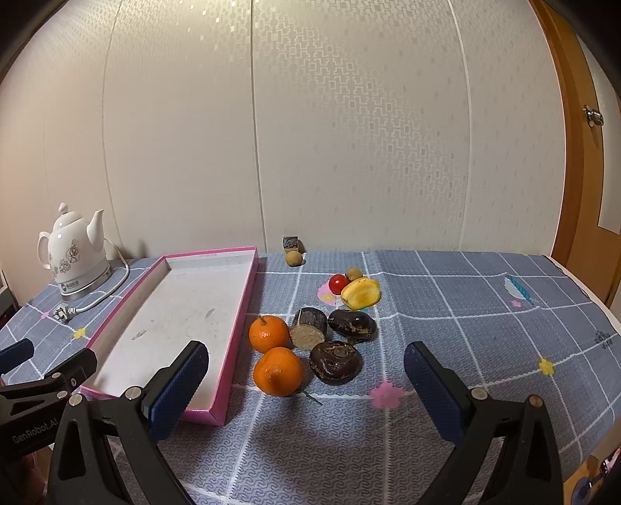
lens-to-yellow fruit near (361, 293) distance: 286 mm.
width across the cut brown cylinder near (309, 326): 32 mm.
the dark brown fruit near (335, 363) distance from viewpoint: 188 mm.
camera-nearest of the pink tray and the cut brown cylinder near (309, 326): The cut brown cylinder.
